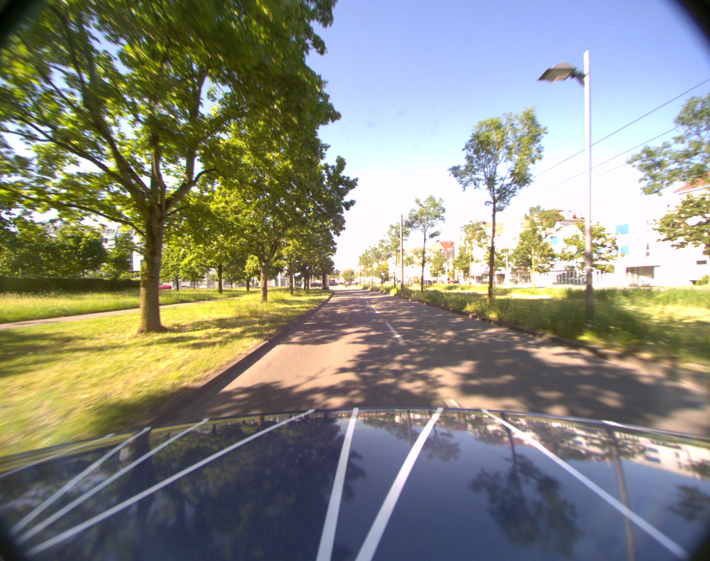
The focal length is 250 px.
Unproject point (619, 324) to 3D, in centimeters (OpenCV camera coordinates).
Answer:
(536, 84, 507)

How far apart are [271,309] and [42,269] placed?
31.5 meters

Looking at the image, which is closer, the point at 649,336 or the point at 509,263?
the point at 649,336

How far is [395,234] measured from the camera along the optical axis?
28.6 meters

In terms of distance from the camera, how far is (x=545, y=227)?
1867cm

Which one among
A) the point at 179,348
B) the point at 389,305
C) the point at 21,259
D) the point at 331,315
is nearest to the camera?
the point at 179,348

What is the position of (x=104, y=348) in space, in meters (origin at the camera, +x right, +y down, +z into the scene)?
(-6.55, 1.68, 6.48)

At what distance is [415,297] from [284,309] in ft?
32.3

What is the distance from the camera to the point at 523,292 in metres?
19.8

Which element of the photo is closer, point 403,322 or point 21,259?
point 403,322

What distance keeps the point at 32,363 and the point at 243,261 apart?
2508cm

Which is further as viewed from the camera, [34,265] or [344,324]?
[34,265]

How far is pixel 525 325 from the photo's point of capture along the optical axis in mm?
6971

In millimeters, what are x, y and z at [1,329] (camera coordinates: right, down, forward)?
(-13091, 1694, 9195)

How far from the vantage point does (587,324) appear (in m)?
5.44

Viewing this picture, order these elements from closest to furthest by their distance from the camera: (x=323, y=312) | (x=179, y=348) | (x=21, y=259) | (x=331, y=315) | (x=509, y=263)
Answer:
1. (x=179, y=348)
2. (x=331, y=315)
3. (x=323, y=312)
4. (x=21, y=259)
5. (x=509, y=263)

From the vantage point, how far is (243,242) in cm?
1407

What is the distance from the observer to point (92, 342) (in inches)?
277

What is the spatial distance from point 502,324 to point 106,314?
60.4 feet

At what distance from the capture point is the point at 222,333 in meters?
7.98

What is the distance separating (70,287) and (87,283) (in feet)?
9.00

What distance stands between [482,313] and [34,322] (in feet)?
60.6

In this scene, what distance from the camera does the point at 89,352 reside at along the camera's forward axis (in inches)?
238
